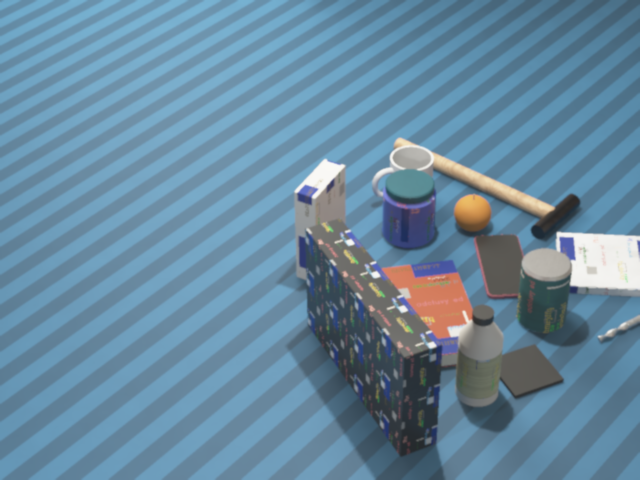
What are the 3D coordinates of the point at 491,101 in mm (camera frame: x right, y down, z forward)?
(321, -259, 2508)

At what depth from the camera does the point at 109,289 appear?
210.3 cm

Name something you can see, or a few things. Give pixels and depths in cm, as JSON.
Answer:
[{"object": "bottle", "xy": [479, 359], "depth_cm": 183.8}, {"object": "box", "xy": [373, 336], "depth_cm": 178.6}]

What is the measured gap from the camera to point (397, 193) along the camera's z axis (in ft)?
6.93

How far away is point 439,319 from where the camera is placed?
200.1 centimetres

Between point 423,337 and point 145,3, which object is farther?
point 145,3

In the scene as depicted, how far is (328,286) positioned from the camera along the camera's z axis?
6.214 ft

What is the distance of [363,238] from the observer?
7.199 ft

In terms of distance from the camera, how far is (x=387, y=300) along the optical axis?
1791 mm

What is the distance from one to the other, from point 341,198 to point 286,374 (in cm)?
30.7

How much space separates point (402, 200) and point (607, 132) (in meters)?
0.52

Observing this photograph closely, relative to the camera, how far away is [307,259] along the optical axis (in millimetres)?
1945

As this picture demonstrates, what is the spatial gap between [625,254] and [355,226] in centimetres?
43.8

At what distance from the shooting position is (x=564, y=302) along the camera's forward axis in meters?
1.98

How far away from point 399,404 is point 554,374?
0.29m

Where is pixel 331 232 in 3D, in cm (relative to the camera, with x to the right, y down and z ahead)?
(1.6, -1.1, 190.7)

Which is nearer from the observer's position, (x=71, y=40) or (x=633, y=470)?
(x=633, y=470)

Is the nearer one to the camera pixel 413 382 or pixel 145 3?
pixel 413 382
